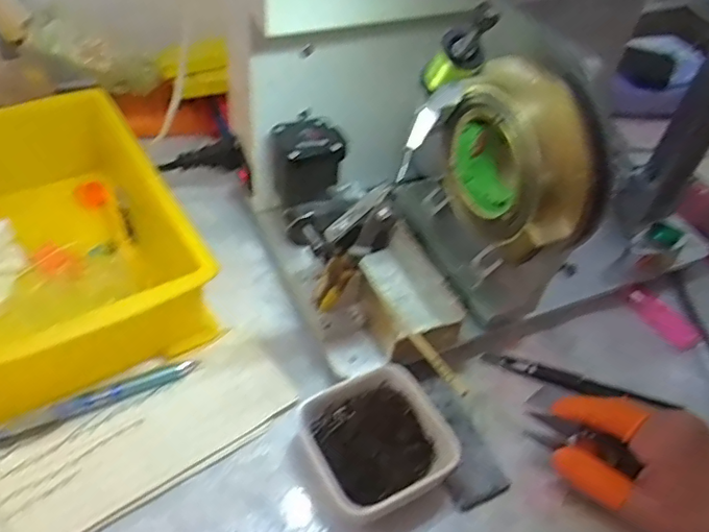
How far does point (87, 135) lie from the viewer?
509 mm

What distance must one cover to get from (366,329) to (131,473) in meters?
0.172

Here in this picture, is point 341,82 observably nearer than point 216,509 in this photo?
No

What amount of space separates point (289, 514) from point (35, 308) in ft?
0.716

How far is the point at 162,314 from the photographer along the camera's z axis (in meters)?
0.425

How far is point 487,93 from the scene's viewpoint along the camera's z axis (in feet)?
1.119

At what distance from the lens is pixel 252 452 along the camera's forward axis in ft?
1.256

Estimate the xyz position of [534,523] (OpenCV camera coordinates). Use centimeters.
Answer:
(10.8, 15.4, 36.5)

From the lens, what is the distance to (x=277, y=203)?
0.474 m

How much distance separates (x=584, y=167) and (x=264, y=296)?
25.3 cm

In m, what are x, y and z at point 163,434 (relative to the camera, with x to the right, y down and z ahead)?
(-0.120, 0.105, 0.382)

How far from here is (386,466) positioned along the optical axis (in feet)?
1.187

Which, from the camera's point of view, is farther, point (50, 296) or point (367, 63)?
point (367, 63)

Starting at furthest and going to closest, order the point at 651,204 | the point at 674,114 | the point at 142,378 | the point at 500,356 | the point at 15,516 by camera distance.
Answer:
the point at 674,114 → the point at 651,204 → the point at 500,356 → the point at 142,378 → the point at 15,516

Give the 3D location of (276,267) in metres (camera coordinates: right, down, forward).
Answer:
(-0.060, 0.001, 0.474)

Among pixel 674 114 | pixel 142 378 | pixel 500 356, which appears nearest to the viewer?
pixel 142 378

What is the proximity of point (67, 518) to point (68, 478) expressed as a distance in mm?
26

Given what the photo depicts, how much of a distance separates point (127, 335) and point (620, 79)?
50.8 centimetres

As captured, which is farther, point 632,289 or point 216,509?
point 632,289

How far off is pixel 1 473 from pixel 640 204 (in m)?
0.494

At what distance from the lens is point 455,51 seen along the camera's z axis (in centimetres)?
36.4

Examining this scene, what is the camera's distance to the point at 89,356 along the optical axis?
0.411 meters

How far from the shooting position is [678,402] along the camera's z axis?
1.396ft
